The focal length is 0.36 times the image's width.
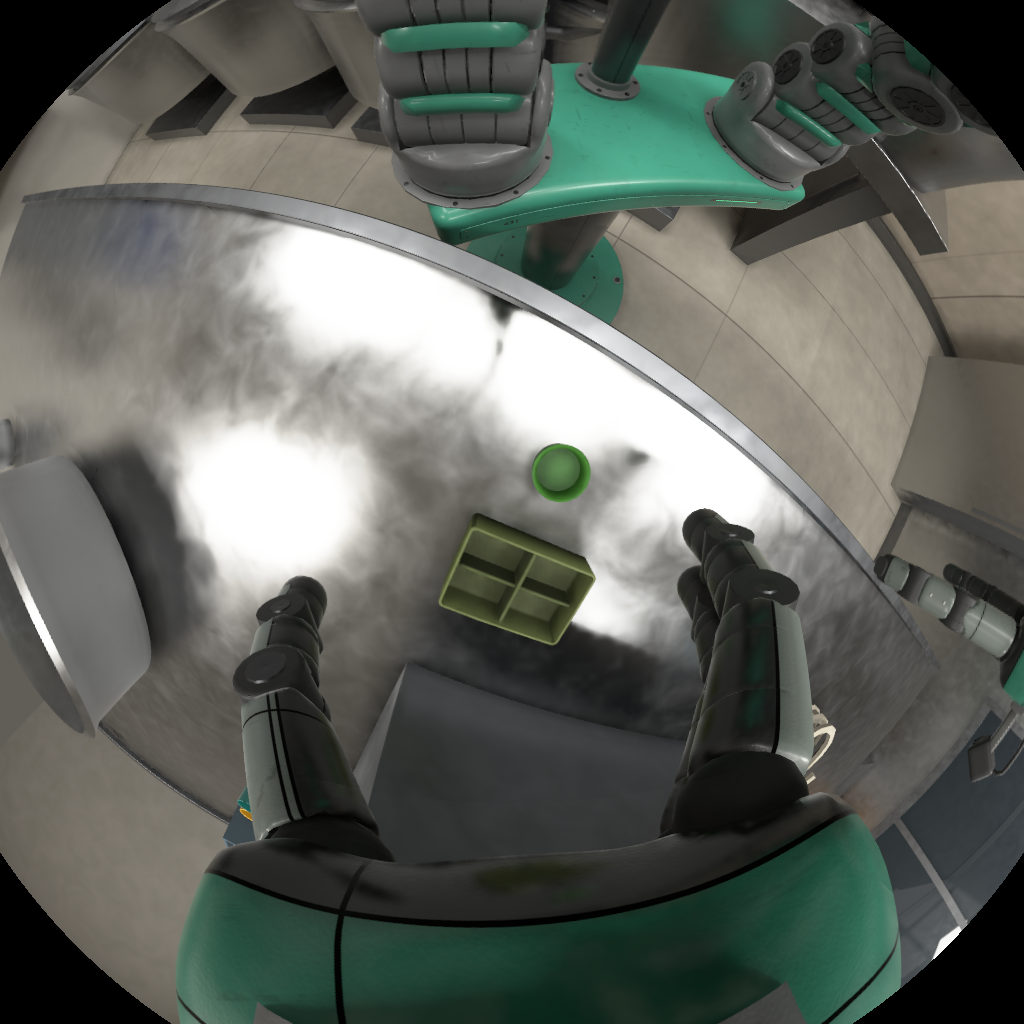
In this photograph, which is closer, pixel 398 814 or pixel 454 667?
pixel 398 814

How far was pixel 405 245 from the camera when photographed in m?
0.267

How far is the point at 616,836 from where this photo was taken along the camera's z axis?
0.936 ft

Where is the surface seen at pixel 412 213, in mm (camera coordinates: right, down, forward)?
(-348, -1045, 970)

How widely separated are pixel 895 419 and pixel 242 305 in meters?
2.679

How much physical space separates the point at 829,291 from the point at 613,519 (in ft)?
6.111

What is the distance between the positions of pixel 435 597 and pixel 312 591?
0.941 feet

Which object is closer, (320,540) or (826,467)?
(320,540)

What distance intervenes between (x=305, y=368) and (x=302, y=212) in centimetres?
17.2

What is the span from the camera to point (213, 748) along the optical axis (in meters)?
0.498

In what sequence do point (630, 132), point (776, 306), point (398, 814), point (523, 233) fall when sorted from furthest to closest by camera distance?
point (776, 306) → point (523, 233) → point (630, 132) → point (398, 814)

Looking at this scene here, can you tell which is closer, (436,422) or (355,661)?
(436,422)

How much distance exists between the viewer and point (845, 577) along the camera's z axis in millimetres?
427

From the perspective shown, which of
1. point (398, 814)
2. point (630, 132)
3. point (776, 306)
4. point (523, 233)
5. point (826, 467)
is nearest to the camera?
point (398, 814)

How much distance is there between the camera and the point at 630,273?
107.0 centimetres

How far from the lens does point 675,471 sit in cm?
36.3

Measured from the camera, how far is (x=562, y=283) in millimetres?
909

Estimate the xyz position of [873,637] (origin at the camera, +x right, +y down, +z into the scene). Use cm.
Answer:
(77.1, 26.8, 48.8)

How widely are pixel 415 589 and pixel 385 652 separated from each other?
104 millimetres

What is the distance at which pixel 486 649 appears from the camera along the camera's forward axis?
1.371ft

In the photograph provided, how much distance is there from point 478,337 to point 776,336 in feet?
4.921

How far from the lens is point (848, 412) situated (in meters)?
1.237

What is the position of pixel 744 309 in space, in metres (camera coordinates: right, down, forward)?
(0.915, -0.797, 1.106)
